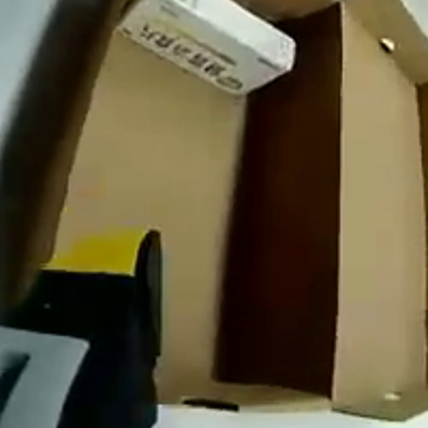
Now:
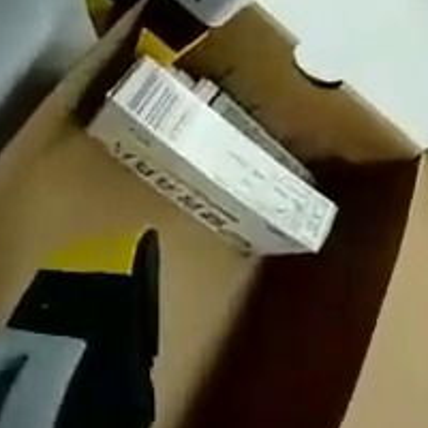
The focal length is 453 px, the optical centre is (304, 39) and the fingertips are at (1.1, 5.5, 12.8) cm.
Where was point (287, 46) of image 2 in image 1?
out of view
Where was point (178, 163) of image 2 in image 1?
[198, 25]
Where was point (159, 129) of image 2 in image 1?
[185, 2]
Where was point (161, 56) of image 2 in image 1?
out of view
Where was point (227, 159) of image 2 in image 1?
[222, 12]
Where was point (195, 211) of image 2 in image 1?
[201, 67]
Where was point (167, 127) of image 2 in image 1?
[189, 1]
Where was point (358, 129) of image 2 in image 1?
out of view
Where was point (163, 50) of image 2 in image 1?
out of view
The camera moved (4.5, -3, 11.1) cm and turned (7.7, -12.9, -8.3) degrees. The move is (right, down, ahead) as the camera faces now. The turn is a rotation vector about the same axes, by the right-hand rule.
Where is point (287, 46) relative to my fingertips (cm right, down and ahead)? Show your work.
Match in image 1: out of view, so can't triangulate
Estimated depth ≈ 21.1 cm
Right of the camera = (x - centre x) · depth / focal length = (287 - 304) · 21.1 / 453 = -0.8 cm
Down from the camera = (y - centre y) · depth / focal length = (46 - 39) · 21.1 / 453 = 0.3 cm
From the fingertips = (right, down, depth) - fingertips = (-0.8, 0.3, 21.1) - (1.1, 5.5, 12.8) = (-1.9, -5.2, 8.3) cm
Between the fingers? no
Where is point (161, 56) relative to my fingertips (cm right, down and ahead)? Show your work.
Match in image 1: out of view, so can't triangulate
Estimated depth ≈ 18.9 cm
Right of the camera ≈ -6.2 cm
Down from the camera ≈ 0.8 cm
From the fingertips = (right, down, depth) - fingertips = (-6.2, 0.8, 18.9) - (1.1, 5.5, 12.8) = (-7.3, -4.7, 6.1) cm
Between the fingers? no
